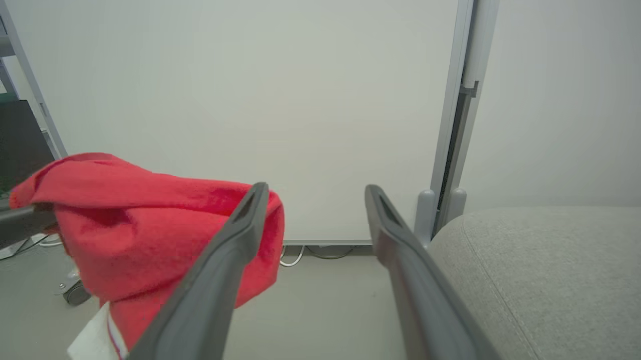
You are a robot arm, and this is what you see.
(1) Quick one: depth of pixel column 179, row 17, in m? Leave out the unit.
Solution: 0.481
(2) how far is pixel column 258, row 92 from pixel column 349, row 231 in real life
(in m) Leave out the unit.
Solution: 0.433
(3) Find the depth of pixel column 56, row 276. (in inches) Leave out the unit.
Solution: 28.6
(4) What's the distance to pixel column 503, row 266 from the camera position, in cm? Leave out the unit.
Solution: 26.5
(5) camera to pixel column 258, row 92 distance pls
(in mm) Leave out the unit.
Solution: 538
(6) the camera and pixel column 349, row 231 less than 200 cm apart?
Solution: yep
